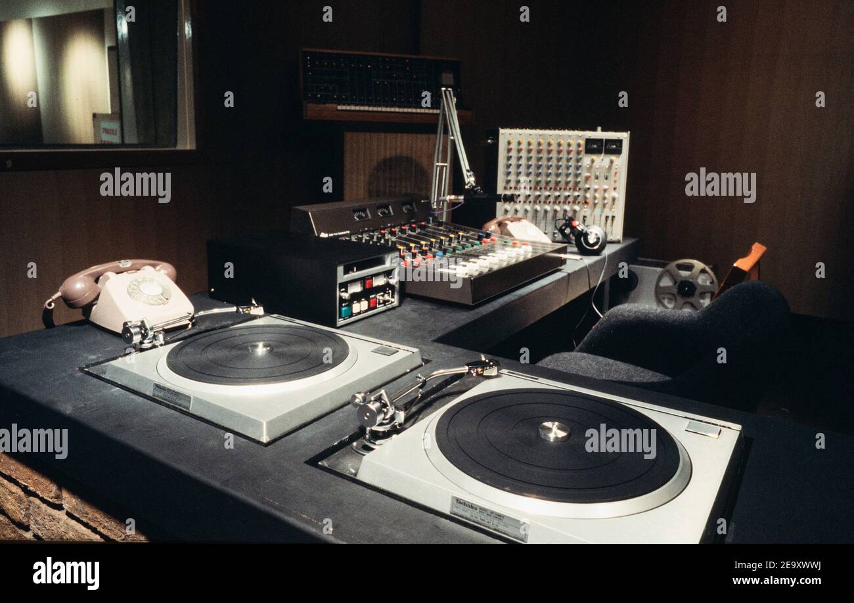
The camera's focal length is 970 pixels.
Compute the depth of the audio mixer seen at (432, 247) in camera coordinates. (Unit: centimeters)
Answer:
242.7 centimeters
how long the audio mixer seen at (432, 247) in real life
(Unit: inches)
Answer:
26.9 inches
